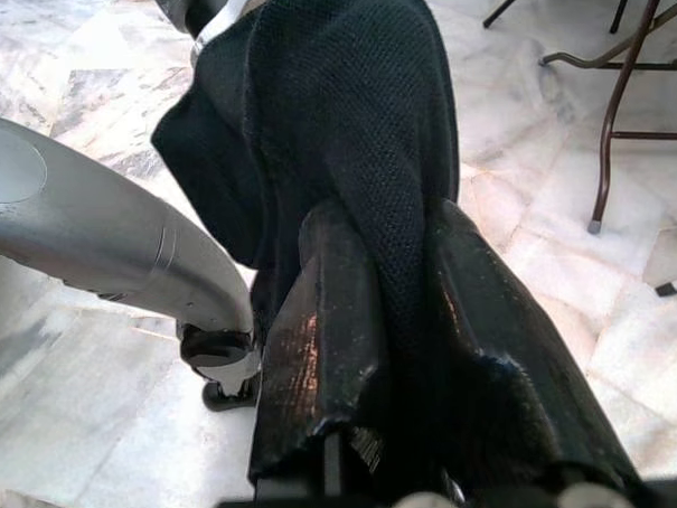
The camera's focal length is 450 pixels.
* **distance from camera to the surface at (93, 130):** 109.1 centimeters
* **camera-to-surface at (312, 116) distance:** 8.5 centimeters
* **lens-to-surface at (632, 441) distance:** 73.1 centimeters
